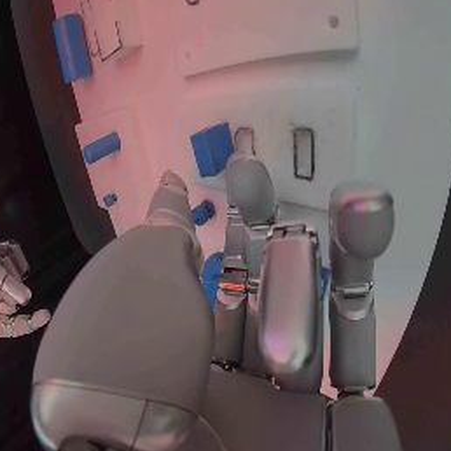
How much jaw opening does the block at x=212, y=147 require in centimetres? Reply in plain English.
Width-wise, the block at x=212, y=147 comes in at 2.5 centimetres.
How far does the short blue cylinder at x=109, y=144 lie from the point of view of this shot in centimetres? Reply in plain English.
The short blue cylinder at x=109, y=144 lies at roughly 21.7 centimetres from the camera.
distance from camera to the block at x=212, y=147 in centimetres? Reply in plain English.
From the lens, the block at x=212, y=147 is about 13.7 centimetres away.
